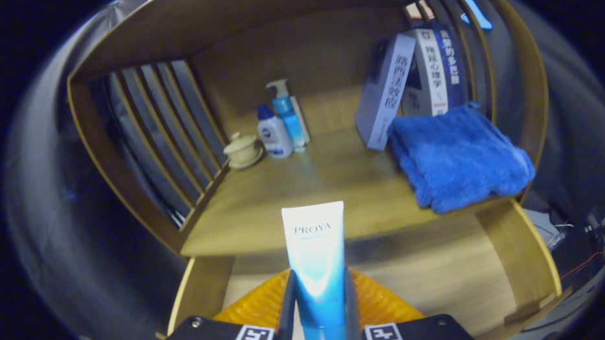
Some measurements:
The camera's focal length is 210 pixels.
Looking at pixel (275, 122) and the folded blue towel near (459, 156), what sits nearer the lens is the folded blue towel near (459, 156).
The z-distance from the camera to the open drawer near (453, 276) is 9.5 inches.
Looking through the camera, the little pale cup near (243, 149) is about 17.9 inches away.
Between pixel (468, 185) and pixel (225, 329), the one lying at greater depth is pixel (468, 185).
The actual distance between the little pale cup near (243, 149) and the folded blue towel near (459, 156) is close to 15.9 inches.
